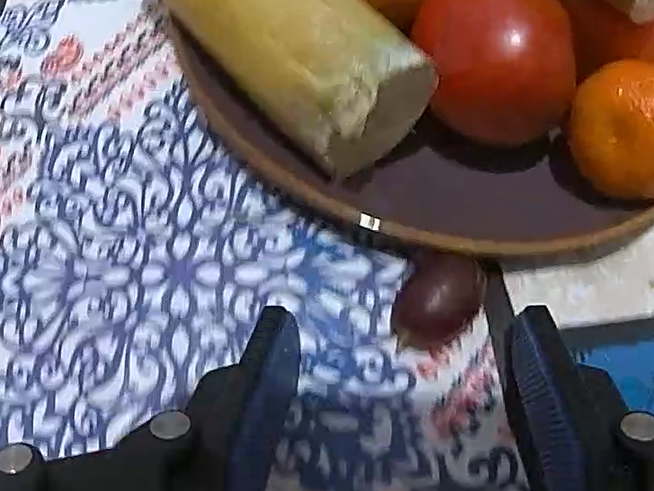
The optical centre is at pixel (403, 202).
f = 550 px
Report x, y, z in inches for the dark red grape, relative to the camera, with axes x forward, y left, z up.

[4.9, -0.3, -1.1]

